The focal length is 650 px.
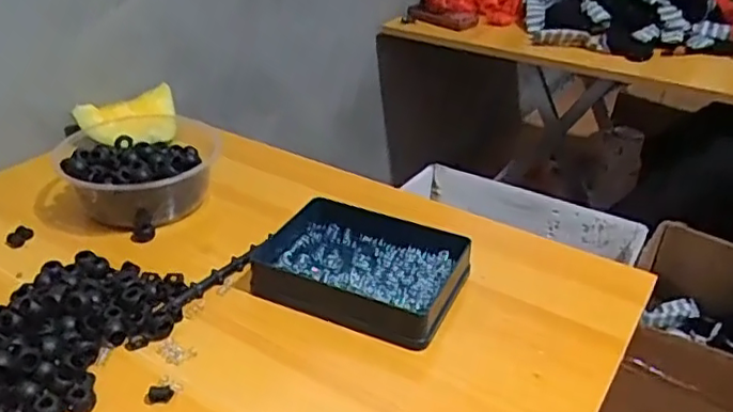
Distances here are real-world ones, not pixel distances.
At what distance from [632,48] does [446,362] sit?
84.6cm

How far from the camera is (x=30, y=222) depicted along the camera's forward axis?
58.7cm

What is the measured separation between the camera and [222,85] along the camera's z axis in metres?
0.916

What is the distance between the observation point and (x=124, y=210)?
0.566 meters

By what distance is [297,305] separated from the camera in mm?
488

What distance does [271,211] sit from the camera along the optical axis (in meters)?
0.612

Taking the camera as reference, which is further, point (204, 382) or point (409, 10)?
point (409, 10)

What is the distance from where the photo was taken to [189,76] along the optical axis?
856mm

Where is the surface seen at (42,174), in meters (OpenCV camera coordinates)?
(-0.321, -0.031, 0.643)

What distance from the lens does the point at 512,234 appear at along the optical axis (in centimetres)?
58.0

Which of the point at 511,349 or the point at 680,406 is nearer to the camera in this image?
the point at 511,349

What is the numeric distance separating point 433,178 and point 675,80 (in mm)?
429

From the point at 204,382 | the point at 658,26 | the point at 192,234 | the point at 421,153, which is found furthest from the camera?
the point at 421,153

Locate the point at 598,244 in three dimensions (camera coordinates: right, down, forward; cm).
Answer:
(39.1, 6.6, 109.3)

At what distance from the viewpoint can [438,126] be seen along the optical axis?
1.457m

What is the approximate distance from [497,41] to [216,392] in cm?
83.7

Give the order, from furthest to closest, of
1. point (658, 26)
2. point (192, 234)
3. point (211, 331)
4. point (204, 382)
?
point (658, 26), point (192, 234), point (211, 331), point (204, 382)

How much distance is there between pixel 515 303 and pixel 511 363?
63 millimetres

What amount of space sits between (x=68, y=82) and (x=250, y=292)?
0.405 meters

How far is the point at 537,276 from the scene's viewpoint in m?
0.533

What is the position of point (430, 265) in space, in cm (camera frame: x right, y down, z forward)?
(5.1, 4.8, 52.5)

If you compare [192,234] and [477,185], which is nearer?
[192,234]

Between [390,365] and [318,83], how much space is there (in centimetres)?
83.6
